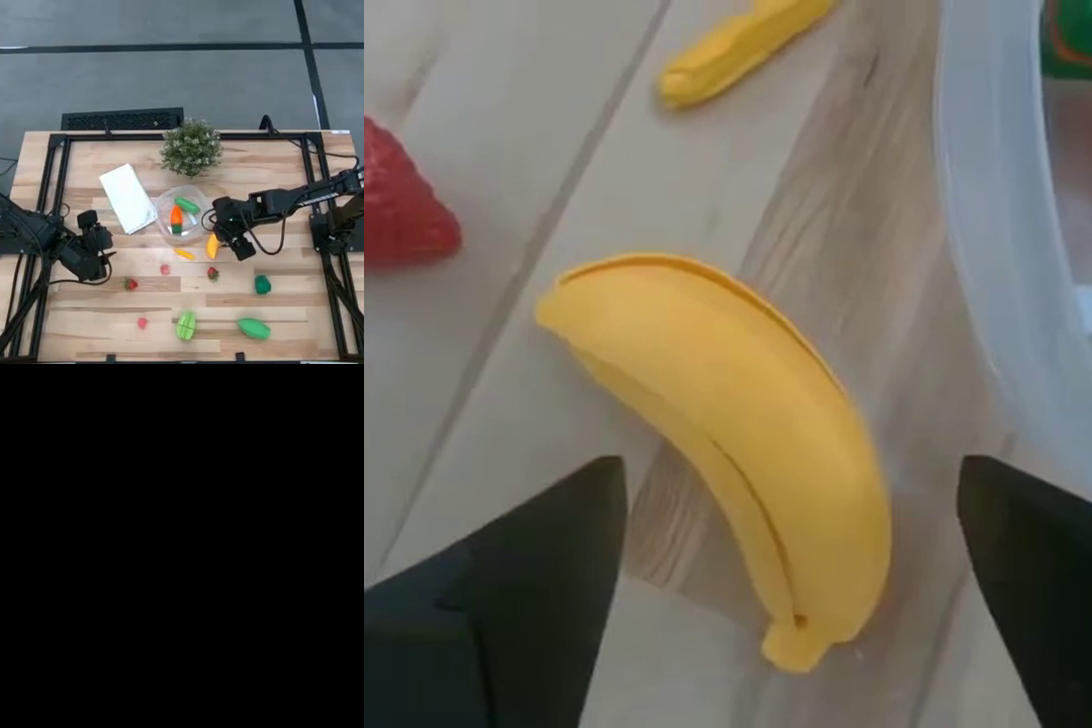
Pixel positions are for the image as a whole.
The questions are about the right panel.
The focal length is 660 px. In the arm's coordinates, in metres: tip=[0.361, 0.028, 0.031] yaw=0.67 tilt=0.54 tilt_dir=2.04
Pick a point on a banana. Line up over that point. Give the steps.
Banana: at (726, 446)
Spot straight below the gripper: (779, 483)
Gap right in the image ~ -0.010 m
Gap up in the image ~ 0.007 m
Image right, in the arm's axes = (cos(yaw), sin(yaw)) = (cos(0.67), sin(0.67)) = (0.784, 0.621)
Image up, in the arm's axes = (-sin(yaw), cos(yaw)) = (-0.621, 0.784)
Move = gap right * image right + gap up * image up = -0.010 * (0.784, 0.621) + 0.007 * (-0.621, 0.784) = (-0.012, -0.001) m
New position = tip + move = (0.361, 0.028) + (-0.012, -0.001) = (0.349, 0.027) m
Length of the move = sqrt((-0.012)**2 + (-0.001)**2) = 0.012 m
Lined up before moving (within 0.02 m)? 0.012 < 0.02, so yes
